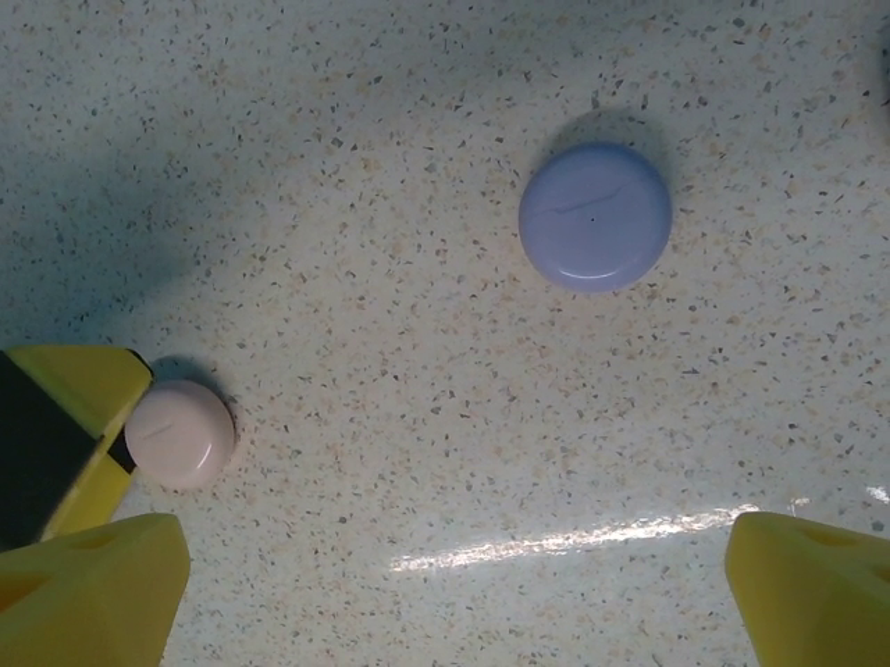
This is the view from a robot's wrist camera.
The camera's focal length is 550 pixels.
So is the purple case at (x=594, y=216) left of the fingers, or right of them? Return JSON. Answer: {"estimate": "right"}
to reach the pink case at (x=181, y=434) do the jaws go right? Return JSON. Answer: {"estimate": false}
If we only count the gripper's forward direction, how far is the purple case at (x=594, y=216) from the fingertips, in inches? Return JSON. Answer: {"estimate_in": 4.1}
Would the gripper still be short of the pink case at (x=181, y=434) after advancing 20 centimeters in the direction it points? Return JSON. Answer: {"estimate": false}
